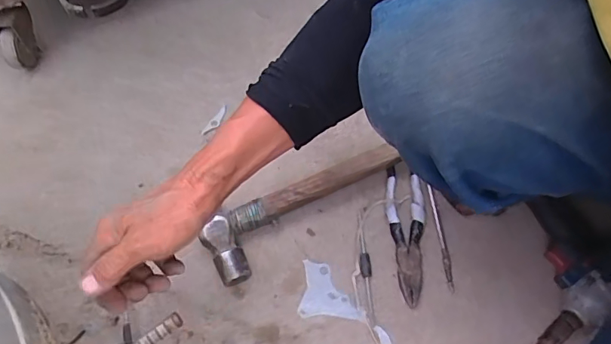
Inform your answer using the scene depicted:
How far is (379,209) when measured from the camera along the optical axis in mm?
611

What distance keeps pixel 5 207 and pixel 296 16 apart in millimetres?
503

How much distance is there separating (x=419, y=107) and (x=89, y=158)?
531 mm

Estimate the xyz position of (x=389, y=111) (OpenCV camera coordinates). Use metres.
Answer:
(0.056, -0.040, 0.310)

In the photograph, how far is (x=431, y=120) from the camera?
0.929ft

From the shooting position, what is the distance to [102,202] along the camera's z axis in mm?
633

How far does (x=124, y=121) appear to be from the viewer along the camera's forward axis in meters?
0.69

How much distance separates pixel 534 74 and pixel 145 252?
30.2 cm

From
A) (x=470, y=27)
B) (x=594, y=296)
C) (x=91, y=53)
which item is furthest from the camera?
(x=91, y=53)

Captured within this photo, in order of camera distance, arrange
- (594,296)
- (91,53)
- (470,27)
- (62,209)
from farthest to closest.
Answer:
1. (91,53)
2. (62,209)
3. (594,296)
4. (470,27)

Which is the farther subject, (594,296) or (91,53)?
(91,53)

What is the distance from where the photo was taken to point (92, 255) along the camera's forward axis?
1.281 feet

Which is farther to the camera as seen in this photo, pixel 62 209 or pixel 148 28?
pixel 148 28

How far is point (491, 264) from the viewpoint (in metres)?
0.58

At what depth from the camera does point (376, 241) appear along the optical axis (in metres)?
0.60

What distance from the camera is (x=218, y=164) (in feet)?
1.28

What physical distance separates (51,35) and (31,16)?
4.6 centimetres

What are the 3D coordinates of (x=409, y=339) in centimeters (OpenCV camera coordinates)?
(12.1, 19.4, 54.3)

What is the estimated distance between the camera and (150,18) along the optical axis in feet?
2.42

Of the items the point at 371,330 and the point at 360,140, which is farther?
the point at 360,140

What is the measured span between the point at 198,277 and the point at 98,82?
339 mm

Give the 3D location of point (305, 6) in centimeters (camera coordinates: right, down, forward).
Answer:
(0.1, -27.3, 77.4)

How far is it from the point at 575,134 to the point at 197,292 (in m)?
0.45
